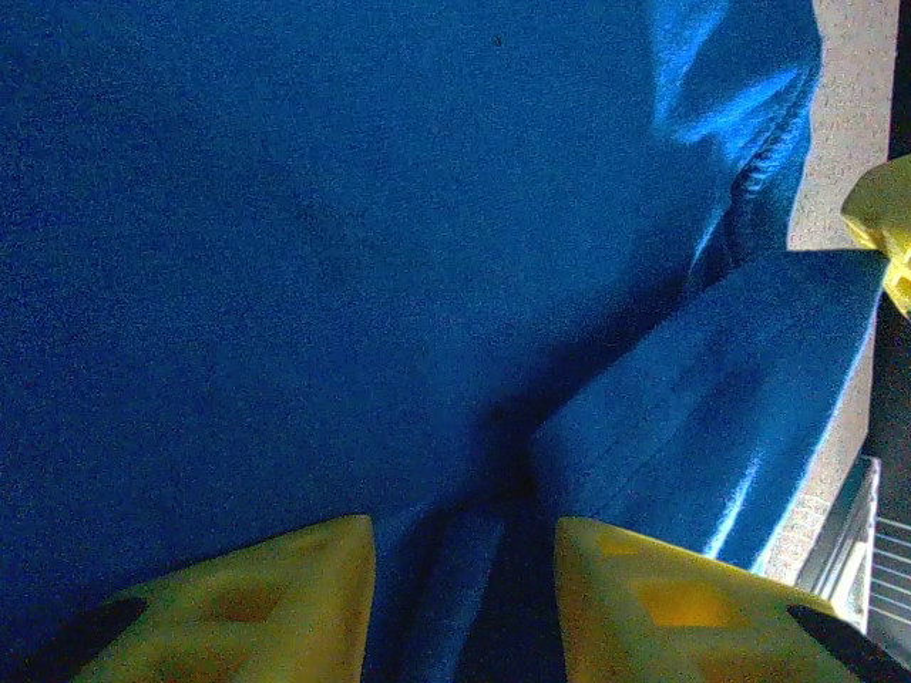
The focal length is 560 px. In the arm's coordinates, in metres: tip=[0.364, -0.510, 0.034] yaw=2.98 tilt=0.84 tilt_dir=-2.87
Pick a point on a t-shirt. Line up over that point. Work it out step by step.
T-shirt: pixel (285, 214)
Going straight down, the gripper lands at: (419, 521)
Offset right in the image ≈ -0.025 m
Offset up in the image ≈ 0.054 m
Image right, in the arm's axes = (cos(yaw), sin(yaw)) = (cos(2.98), sin(2.98)) = (-0.987, 0.161)
Image up, in the arm's axes = (-sin(yaw), cos(yaw)) = (-0.161, -0.987)
Move = offset right × image right + offset up × image up = -0.025 × (-0.987, 0.161) + 0.054 × (-0.161, -0.987) = (0.016, -0.057) m
New position = tip + move = (0.364, -0.510) + (0.016, -0.057) = (0.380, -0.567) m
Distance to move = √(0.016² + (-0.057)²) = 0.059 m
Already lined up (within 0.02 m)? 0.059 ≥ 0.02, so no
